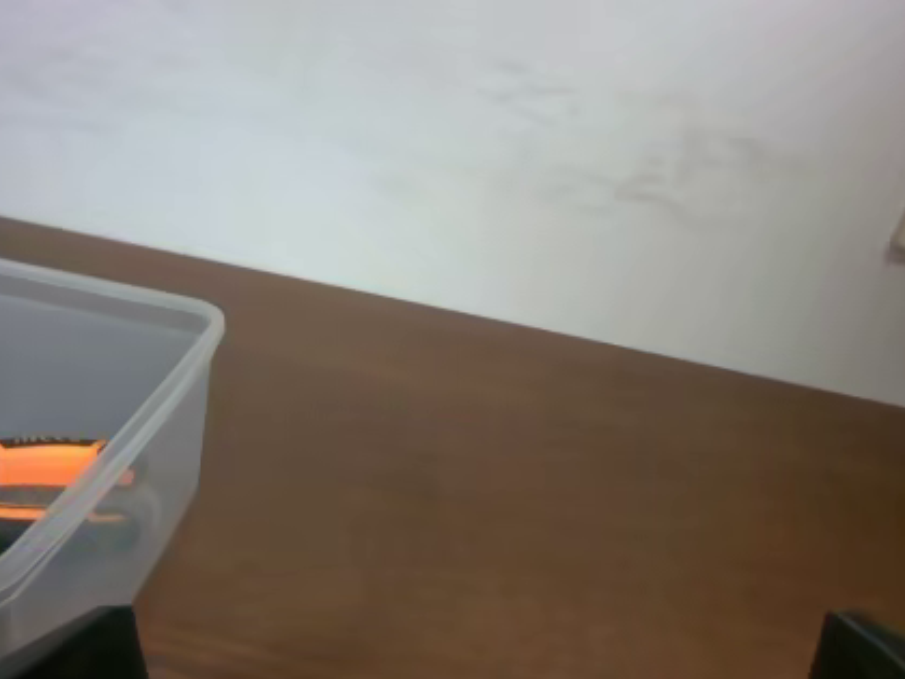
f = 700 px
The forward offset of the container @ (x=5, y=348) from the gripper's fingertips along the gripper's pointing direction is 0.234 m.
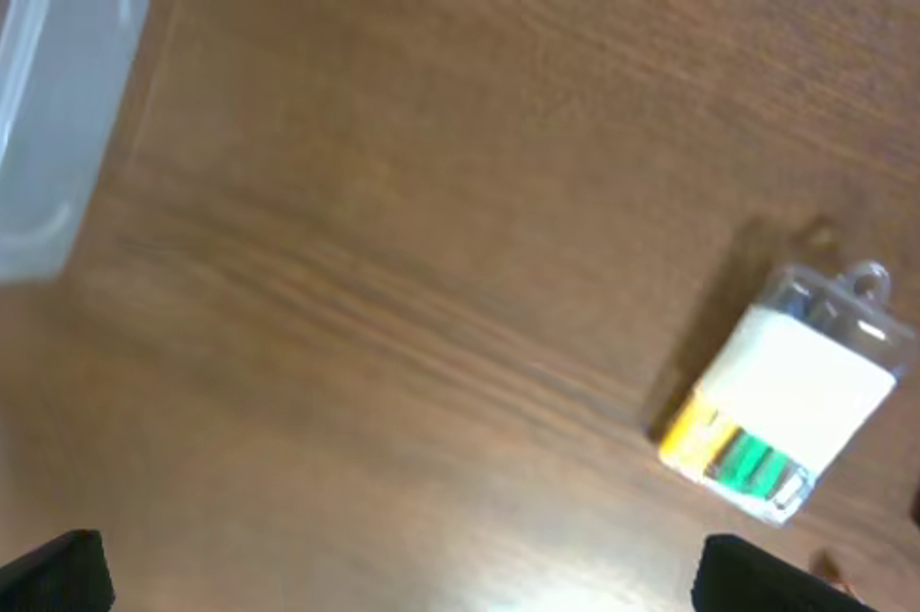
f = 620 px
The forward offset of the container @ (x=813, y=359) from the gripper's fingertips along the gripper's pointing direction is 0.172 m.
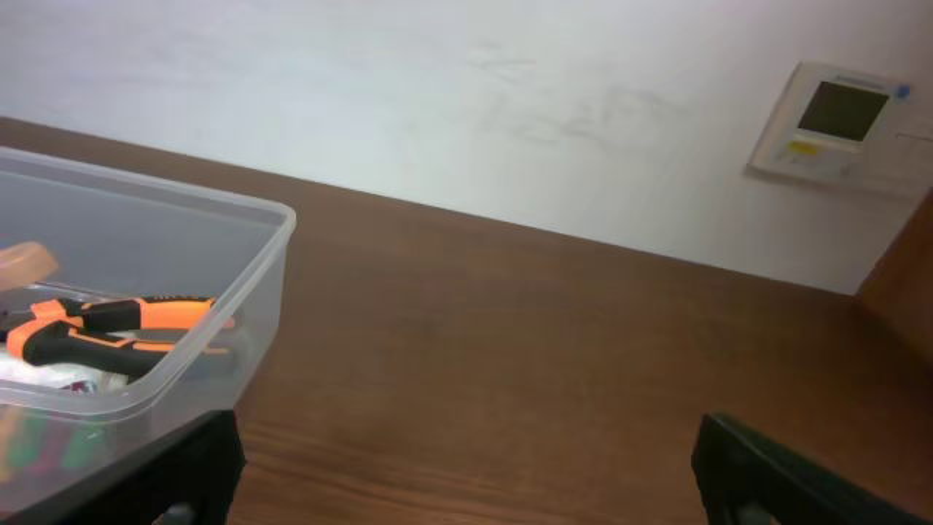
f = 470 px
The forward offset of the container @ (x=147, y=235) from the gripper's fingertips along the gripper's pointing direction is 0.234 m.
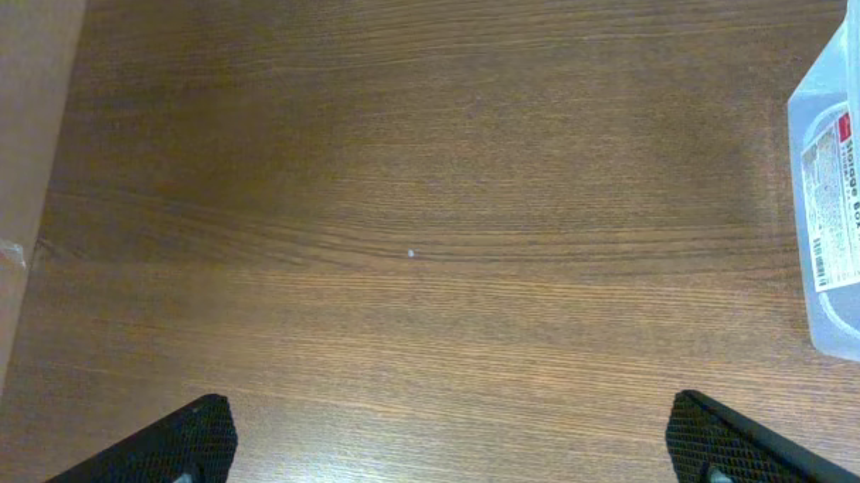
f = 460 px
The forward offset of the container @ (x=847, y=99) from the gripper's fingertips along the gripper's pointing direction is 0.147 m.
